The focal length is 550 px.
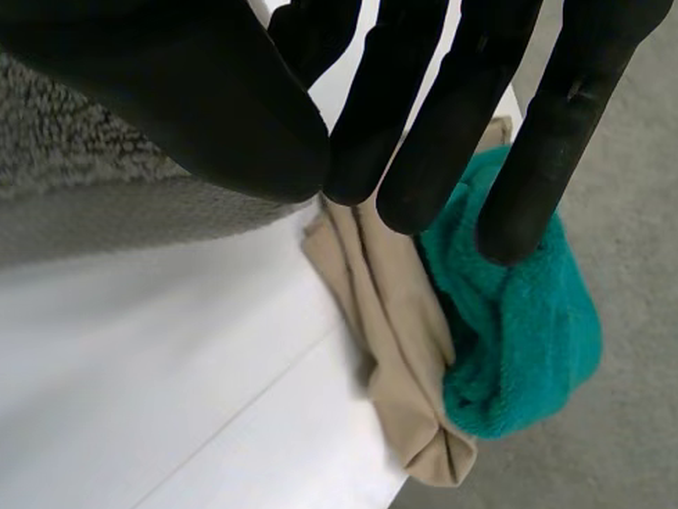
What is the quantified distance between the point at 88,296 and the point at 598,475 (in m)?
0.849

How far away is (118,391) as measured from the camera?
0.242m

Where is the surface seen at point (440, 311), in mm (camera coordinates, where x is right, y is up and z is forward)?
(64, -36, 348)

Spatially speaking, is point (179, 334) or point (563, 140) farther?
point (179, 334)

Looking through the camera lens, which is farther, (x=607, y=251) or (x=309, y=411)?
(x=607, y=251)

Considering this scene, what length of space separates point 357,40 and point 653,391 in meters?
0.620

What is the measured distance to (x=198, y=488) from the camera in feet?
0.866

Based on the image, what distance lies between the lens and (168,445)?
256 millimetres

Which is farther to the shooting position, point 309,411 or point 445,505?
point 445,505

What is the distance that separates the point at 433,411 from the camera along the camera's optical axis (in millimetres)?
342

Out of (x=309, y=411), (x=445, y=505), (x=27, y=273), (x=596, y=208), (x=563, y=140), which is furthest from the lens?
(x=445, y=505)

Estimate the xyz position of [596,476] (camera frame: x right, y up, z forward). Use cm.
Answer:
(39.8, -34.3, 84.0)

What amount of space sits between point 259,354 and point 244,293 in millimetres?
35

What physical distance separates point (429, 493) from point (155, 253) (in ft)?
3.244

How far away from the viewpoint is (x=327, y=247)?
0.336 meters

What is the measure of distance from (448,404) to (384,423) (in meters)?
0.047

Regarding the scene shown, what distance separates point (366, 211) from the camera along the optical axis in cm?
33.2

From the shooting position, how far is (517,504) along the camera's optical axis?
0.961m

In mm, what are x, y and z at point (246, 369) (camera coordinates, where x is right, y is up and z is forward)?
(-50, -62, 295)

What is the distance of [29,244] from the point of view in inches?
8.77

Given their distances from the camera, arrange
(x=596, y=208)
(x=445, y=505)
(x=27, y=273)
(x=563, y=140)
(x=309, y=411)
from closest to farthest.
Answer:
1. (x=563, y=140)
2. (x=27, y=273)
3. (x=309, y=411)
4. (x=596, y=208)
5. (x=445, y=505)

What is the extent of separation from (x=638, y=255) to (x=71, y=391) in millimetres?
651

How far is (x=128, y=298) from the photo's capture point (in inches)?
9.89
